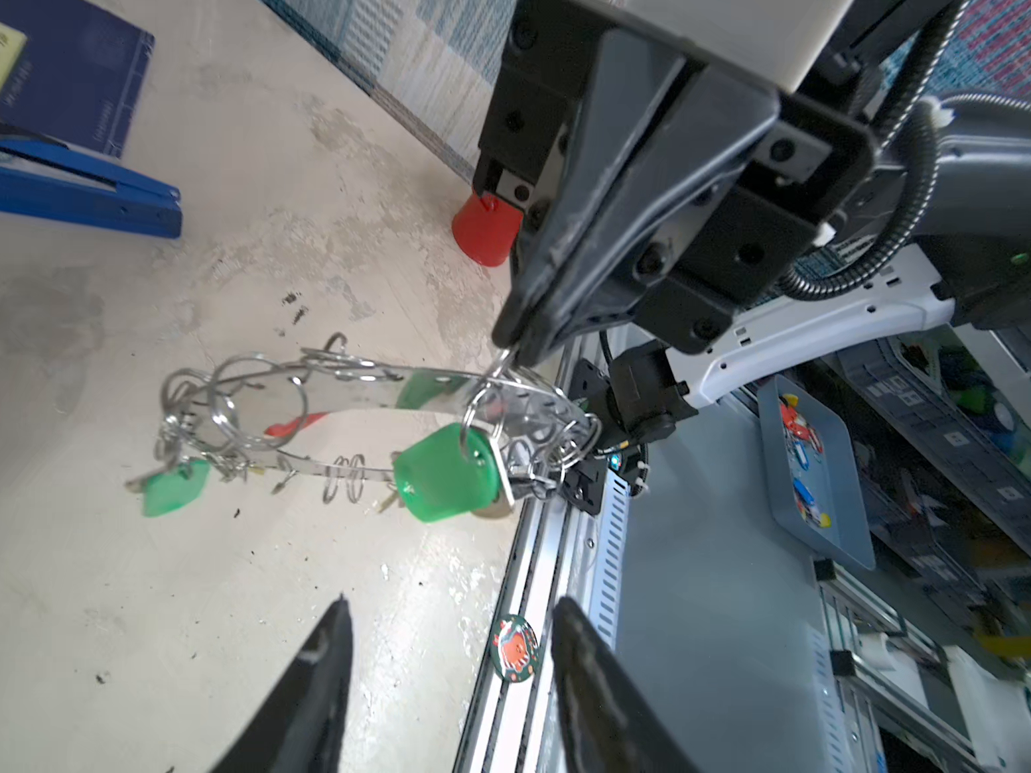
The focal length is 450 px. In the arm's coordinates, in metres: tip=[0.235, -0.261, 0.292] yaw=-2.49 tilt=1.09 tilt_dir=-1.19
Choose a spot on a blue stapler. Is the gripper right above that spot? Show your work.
Blue stapler: at (9, 169)
Spot straight below the gripper: (254, 651)
Error right in the image ≈ -0.239 m
Error up in the image ≈ 0.284 m
Image right, in the arm's axes = (cos(yaw), sin(yaw)) = (cos(-2.49), sin(-2.49)) = (-0.795, -0.606)
Image up, in the arm's axes = (-sin(yaw), cos(yaw)) = (0.606, -0.795)
Move = error right × image right + error up × image up = -0.239 × (-0.795, -0.606) + 0.284 × (0.606, -0.795) = (0.362, -0.081) m
Target = tip + move = (0.235, -0.261) + (0.362, -0.081) = (0.597, -0.342) m
Distance to move = √(0.362² + (-0.081)²) = 0.371 m
Lined up (within 0.02 m)? 0.371 ≥ 0.02, so no
